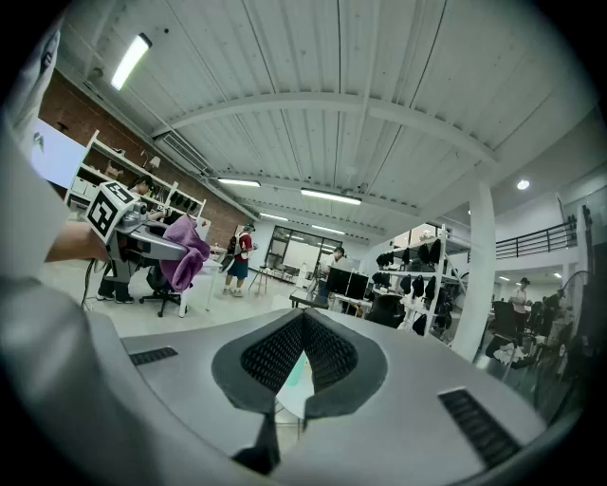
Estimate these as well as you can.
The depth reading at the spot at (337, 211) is 4.13 m.
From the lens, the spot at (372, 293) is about 2.85 m away.
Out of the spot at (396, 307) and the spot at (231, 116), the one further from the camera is the spot at (231, 116).
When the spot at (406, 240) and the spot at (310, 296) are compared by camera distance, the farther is the spot at (406, 240).
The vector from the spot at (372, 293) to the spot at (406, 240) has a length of 4.60 m.
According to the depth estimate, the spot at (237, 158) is 2.77 m from the camera.
